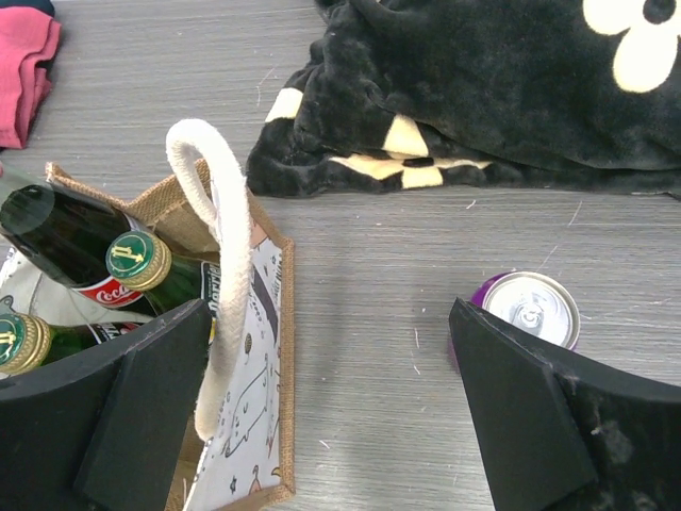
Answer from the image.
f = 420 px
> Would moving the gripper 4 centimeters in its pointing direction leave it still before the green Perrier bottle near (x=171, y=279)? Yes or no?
yes
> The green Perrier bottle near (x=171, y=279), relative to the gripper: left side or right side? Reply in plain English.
To grasp the green Perrier bottle near (x=171, y=279), the jaws have to slide left.
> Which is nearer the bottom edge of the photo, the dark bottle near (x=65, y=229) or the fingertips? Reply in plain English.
The fingertips are nearer the bottom of the photo than the dark bottle near (x=65, y=229).
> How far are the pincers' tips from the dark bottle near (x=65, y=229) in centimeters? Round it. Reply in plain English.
Distance from the fingertips to the dark bottle near (x=65, y=229): 15 centimeters.
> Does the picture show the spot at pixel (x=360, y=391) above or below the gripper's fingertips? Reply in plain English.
The spot at pixel (x=360, y=391) appears below the gripper's fingertips in the picture.
